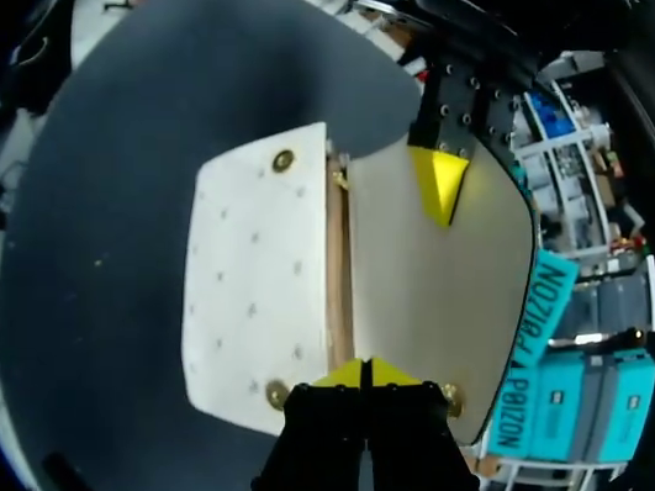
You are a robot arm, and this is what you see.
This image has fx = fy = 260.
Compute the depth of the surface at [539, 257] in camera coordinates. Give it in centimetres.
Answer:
58.3 centimetres
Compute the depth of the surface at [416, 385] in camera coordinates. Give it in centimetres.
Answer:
7.7 centimetres
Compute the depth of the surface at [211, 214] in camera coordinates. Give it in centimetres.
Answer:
20.6 centimetres
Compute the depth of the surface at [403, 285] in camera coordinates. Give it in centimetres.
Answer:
14.6 centimetres
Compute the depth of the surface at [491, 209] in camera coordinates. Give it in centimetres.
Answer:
9.4 centimetres
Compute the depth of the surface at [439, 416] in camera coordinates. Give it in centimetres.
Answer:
6.2 centimetres
